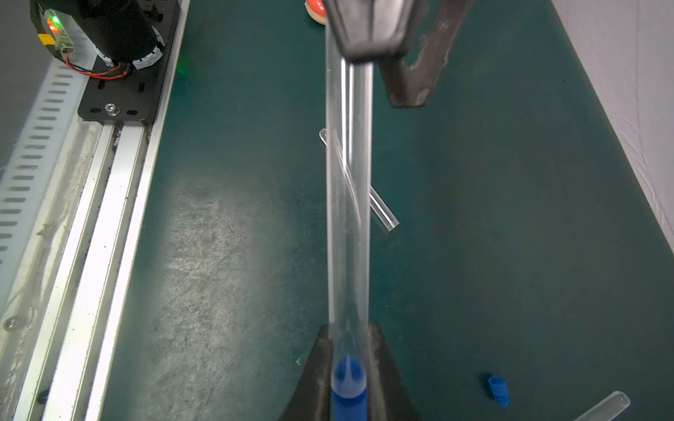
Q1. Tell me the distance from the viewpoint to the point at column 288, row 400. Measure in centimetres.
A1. 21.9

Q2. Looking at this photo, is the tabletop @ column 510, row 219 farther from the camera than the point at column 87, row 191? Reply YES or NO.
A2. YES

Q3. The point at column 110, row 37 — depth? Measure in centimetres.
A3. 25.3

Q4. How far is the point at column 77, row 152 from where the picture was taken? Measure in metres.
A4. 0.251

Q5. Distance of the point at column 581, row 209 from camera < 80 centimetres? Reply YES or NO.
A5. YES

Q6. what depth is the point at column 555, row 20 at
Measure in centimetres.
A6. 53.5

